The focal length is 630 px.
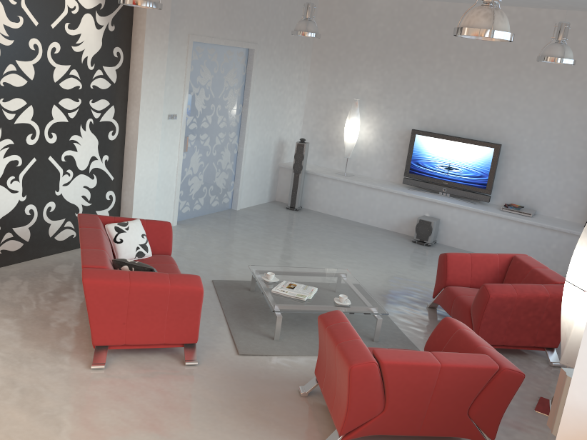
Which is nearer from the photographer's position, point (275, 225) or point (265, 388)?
point (265, 388)

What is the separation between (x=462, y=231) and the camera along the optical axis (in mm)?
9389

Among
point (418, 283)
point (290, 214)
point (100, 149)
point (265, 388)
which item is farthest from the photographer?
point (290, 214)

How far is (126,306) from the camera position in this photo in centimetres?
477

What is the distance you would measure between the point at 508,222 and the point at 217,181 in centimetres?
423

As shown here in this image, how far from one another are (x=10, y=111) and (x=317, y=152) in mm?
5933

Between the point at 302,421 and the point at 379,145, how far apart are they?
22.0 feet

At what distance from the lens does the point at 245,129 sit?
9.61 metres

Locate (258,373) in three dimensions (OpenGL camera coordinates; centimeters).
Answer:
(-28, -121, -502)

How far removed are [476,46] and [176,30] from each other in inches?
177

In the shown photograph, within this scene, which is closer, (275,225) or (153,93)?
(153,93)

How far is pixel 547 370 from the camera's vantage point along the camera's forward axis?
19.0 ft

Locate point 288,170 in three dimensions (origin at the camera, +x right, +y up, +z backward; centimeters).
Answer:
(-9, 84, -1072)

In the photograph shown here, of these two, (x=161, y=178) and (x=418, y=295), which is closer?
(x=418, y=295)

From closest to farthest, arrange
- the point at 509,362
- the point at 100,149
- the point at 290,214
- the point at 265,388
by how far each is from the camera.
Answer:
the point at 509,362 → the point at 265,388 → the point at 100,149 → the point at 290,214

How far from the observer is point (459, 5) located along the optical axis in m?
9.48

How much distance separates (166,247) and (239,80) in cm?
389

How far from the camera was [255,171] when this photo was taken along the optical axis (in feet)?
33.3

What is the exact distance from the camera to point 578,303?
477 cm

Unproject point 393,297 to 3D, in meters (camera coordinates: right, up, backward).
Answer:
(1.11, -0.86, -7.09)

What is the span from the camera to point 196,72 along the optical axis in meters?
8.44

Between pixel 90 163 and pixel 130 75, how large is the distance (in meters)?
1.14

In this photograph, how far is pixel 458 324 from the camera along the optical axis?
4720mm
